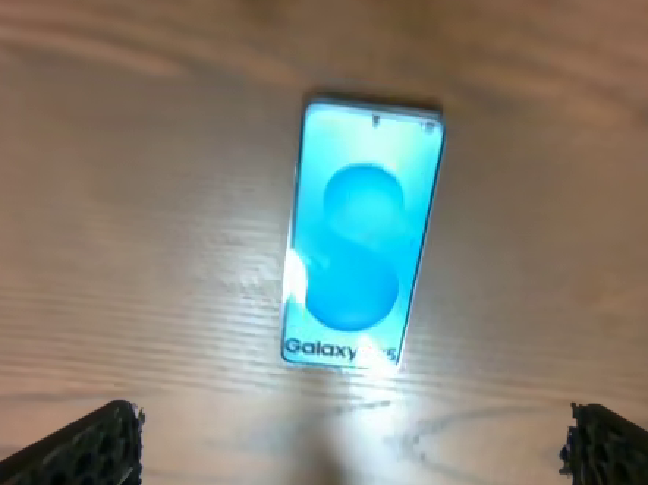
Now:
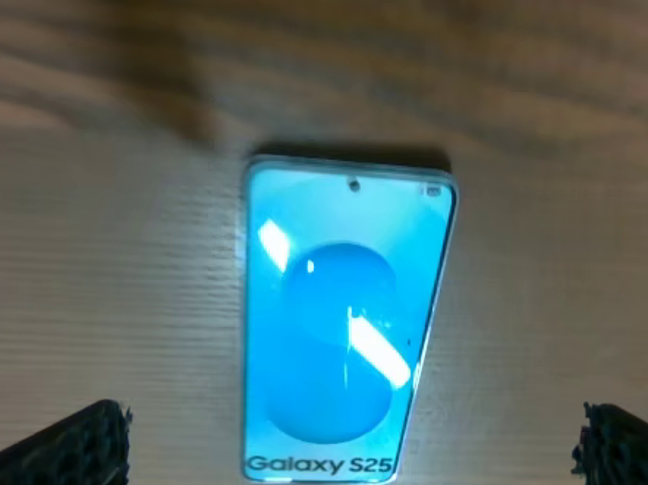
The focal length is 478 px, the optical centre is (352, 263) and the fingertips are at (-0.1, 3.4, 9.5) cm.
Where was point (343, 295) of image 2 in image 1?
[364, 206]
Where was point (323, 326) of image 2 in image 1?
[349, 230]
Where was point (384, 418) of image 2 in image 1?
[392, 310]
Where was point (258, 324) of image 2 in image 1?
[303, 225]
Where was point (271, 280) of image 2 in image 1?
[314, 193]
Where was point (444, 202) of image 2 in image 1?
[437, 136]
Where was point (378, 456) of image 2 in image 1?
[386, 345]
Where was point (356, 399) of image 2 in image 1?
[371, 291]
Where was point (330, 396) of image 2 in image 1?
[352, 288]
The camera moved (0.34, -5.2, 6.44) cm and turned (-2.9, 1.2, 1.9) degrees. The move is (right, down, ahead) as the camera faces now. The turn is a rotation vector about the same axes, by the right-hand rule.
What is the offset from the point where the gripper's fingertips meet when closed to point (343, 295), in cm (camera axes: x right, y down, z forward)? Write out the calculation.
Same point in image 1: (364, 206)
Lens distortion: small
With the camera's turn undone = (364, 206) rotated by (2.9, -1.2, -1.9) degrees = (352, 181)
Parallax in y = 181 - 295 = -114 px
Pixels from centre = 181 - 263 = -82 px
Depth = (focal length * move down - pixels from centre * move ahead) / parallax = (478 * (-5.2) - (-82) * 6.44) / (-114) = (-2485.6 - (-528.08)) / (-114) = -1957.52 / (-114) = 17.2 cm
Right of the camera = (x - centre x) * depth / focal length = (343 - 352) * 17.2 / 478 = -0.3 cm
Down from the camera = (y - centre y) * depth / focal length = (295 - 263) * 17.2 / 478 = 1.2 cm
Offset = (right, down, depth) - fingertips = (-0.3, 1.2, 17.2) - (-0.1, 3.4, 9.5) = (-0.2, -2.2, 7.7) cm
Between the fingers? no
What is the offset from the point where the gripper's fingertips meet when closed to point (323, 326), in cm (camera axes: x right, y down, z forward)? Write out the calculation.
Same point in image 1: (349, 230)
Lens distortion: small
With the camera's turn undone = (349, 230) rotated by (2.9, -1.2, -1.9) degrees = (337, 206)
Parallax in y = 206 - 326 = -120 px
Pixels from centre = 206 - 263 = -57 px
Depth = (focal length * move down - pixels from centre * move ahead) / parallax = (478 * (-5.2) - (-57) * 6.44) / (-120) = (-2485.6 - (-367.08)) / (-120) = -2118.52 / (-120) = 17.7 cm
Right of the camera = (x - centre x) * depth / focal length = (323 - 352) * 17.7 / 478 = -1.1 cm
Down from the camera = (y - centre y) * depth / focal length = (326 - 263) * 17.7 / 478 = 2.3 cm
Offset = (right, down, depth) - fingertips = (-1.1, 2.3, 17.7) - (-0.1, 3.4, 9.5) = (-1.0, -1.1, 8.2) cm
Between the fingers? no
